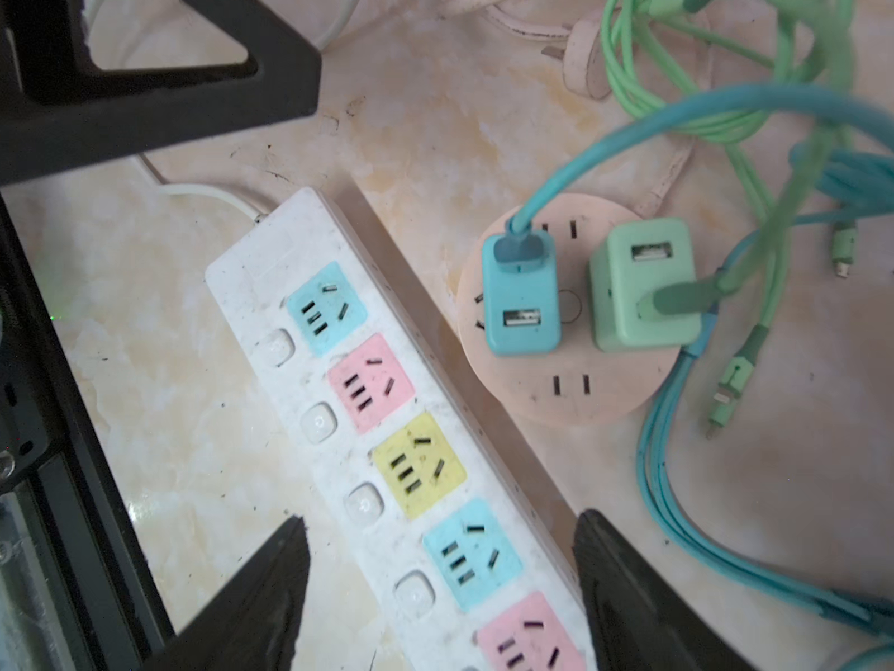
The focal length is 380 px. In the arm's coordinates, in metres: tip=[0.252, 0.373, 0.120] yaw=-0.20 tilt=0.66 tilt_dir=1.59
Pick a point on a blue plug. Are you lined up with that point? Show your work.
Blue plug: pixel (521, 308)
Going straight down, the gripper lands at: (465, 469)
Gap right in the picture: about 0.026 m
Gap up in the picture: about 0.059 m
Picture right, in the arm's axes = (cos(yaw), sin(yaw)) = (cos(-0.20), sin(-0.20)) = (0.980, -0.199)
Picture up, in the arm's axes = (-sin(yaw), cos(yaw)) = (0.199, 0.980)
Move = gap right * picture right + gap up * picture up = 0.026 * (0.980, -0.199) + 0.059 * (0.199, 0.980) = (0.037, 0.053) m
Goal = tip + move = (0.252, 0.373) + (0.037, 0.053) = (0.289, 0.426) m
Distance to move = sqrt(0.037^2 + 0.053^2) = 0.065 m
Lined up (within 0.02 m)? 0.065 >= 0.02, so no
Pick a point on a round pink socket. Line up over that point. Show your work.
Round pink socket: pixel (570, 400)
Going straight down, the gripper lands at: (465, 469)
Gap right in the picture: about 0.047 m
Gap up in the picture: about 0.029 m
Picture right, in the arm's axes = (cos(yaw), sin(yaw)) = (cos(-0.20), sin(-0.20)) = (0.980, -0.199)
Picture up, in the arm's axes = (-sin(yaw), cos(yaw)) = (0.199, 0.980)
Move = gap right * picture right + gap up * picture up = 0.047 * (0.980, -0.199) + 0.029 * (0.199, 0.980) = (0.052, 0.019) m
Goal = tip + move = (0.252, 0.373) + (0.052, 0.019) = (0.304, 0.392) m
Distance to move = sqrt(0.052^2 + 0.019^2) = 0.055 m
Lined up already (within 0.02 m)? 0.055 >= 0.02, so no
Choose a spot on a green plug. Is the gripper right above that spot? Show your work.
Green plug: pixel (642, 284)
Going straight down, the gripper lands at: (465, 469)
Gap right in the picture: about 0.065 m
Gap up in the picture: about 0.065 m
Picture right, in the arm's axes = (cos(yaw), sin(yaw)) = (cos(-0.20), sin(-0.20)) = (0.980, -0.199)
Picture up, in the arm's axes = (-sin(yaw), cos(yaw)) = (0.199, 0.980)
Move = gap right * picture right + gap up * picture up = 0.065 * (0.980, -0.199) + 0.065 * (0.199, 0.980) = (0.077, 0.051) m
Goal = tip + move = (0.252, 0.373) + (0.077, 0.051) = (0.329, 0.424) m
Distance to move = sqrt(0.077^2 + 0.051^2) = 0.092 m
Lined up (within 0.02 m)? 0.092 >= 0.02, so no
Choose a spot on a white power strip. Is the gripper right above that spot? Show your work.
White power strip: pixel (279, 273)
Going straight down, the gripper lands at: (465, 469)
Gap right in the picture: about -0.095 m
Gap up in the picture: about 0.090 m
Picture right, in the arm's axes = (cos(yaw), sin(yaw)) = (cos(-0.20), sin(-0.20)) = (0.980, -0.199)
Picture up, in the arm's axes = (-sin(yaw), cos(yaw)) = (0.199, 0.980)
Move = gap right * picture right + gap up * picture up = -0.095 * (0.980, -0.199) + 0.090 * (0.199, 0.980) = (-0.075, 0.107) m
Goal = tip + move = (0.252, 0.373) + (-0.075, 0.107) = (0.177, 0.480) m
Distance to move = sqrt((-0.075)^2 + 0.107^2) = 0.131 m
Lined up (within 0.02 m)? 0.131 >= 0.02, so no
